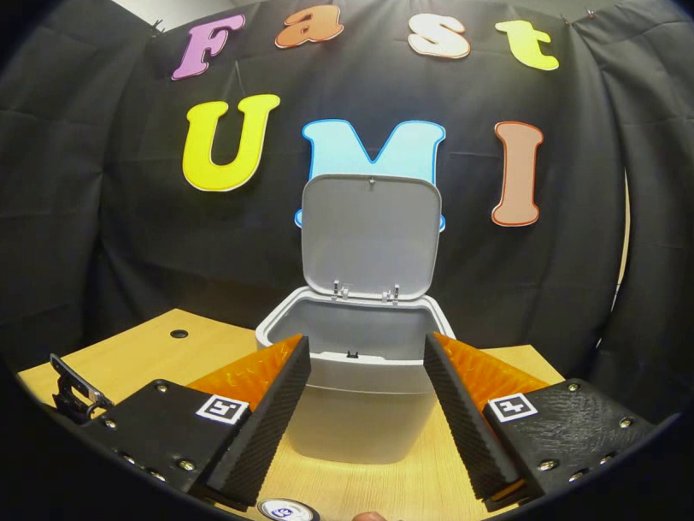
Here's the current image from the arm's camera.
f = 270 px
the lid measured width: 19.3 centimetres
the lid observed depth: 37.4 centimetres
